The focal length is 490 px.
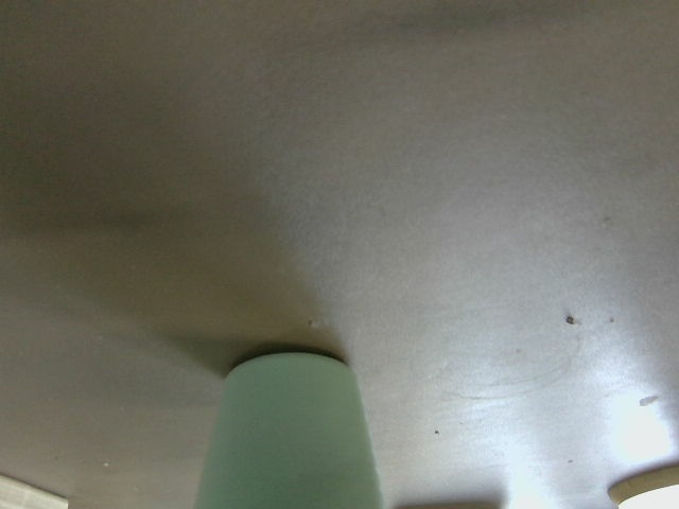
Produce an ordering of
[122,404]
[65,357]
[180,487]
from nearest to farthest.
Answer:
1. [65,357]
2. [122,404]
3. [180,487]

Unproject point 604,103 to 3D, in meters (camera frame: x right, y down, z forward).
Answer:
(0.058, -0.033, 0.107)

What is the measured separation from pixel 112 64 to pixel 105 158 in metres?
0.03

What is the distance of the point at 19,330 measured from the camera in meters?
0.17

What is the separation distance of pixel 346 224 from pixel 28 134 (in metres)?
0.08

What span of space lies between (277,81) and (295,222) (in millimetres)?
43

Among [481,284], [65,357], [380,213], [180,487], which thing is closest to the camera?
[380,213]

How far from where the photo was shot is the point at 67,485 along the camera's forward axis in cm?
34.1

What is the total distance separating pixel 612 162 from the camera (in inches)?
4.76

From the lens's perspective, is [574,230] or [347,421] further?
[347,421]

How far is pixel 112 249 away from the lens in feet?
0.46

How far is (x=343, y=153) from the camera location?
116 mm

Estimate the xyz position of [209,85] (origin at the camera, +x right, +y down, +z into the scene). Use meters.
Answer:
(-0.027, -0.034, 0.100)

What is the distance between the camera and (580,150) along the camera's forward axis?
11.7 centimetres

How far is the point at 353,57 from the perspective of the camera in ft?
0.32

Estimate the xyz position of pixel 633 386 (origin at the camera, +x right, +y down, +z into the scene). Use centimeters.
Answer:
(14.1, 6.4, 23.5)

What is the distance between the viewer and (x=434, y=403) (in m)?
0.24

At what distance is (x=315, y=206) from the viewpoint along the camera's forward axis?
0.13 meters

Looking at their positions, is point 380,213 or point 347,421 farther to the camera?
point 347,421

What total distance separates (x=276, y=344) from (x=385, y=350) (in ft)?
0.14

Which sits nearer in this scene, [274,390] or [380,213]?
[380,213]

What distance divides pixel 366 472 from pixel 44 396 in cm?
15.1

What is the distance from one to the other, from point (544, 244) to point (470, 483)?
11.54 inches
